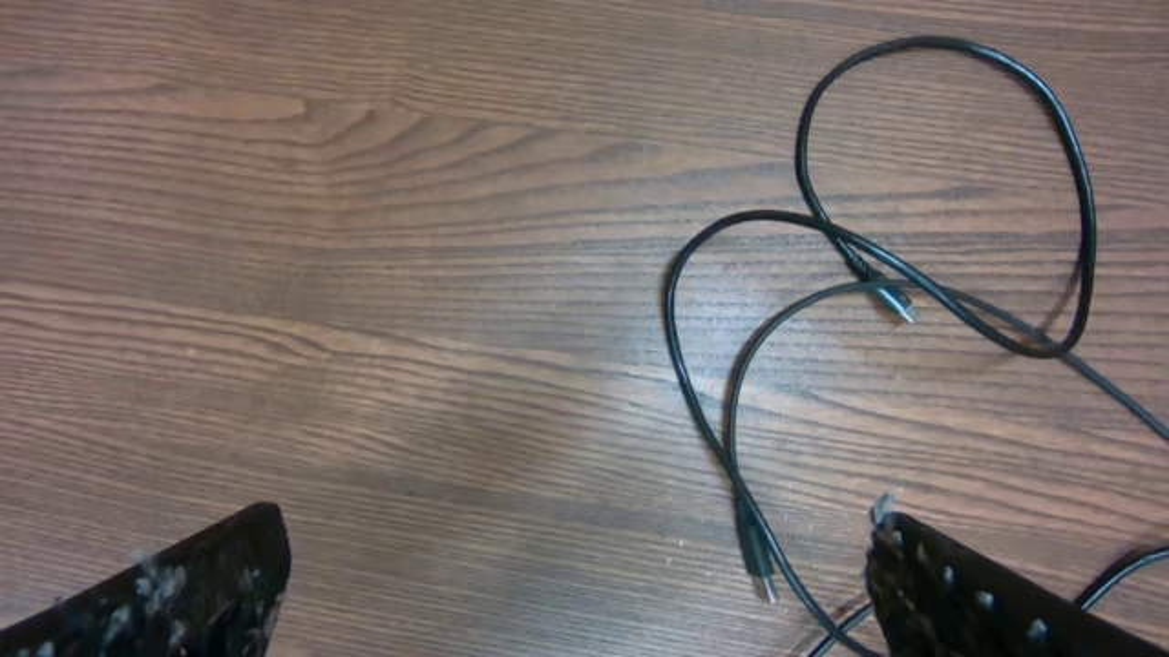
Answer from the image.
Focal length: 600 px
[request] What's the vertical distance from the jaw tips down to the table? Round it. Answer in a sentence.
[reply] To bring its tips level with the table, the hand must descend 21 centimetres.
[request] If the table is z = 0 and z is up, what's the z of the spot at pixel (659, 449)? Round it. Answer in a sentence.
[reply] Measured up from the table, the spot at pixel (659, 449) is at 0 centimetres.
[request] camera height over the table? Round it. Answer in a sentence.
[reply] The camera is 31 centimetres above the table.
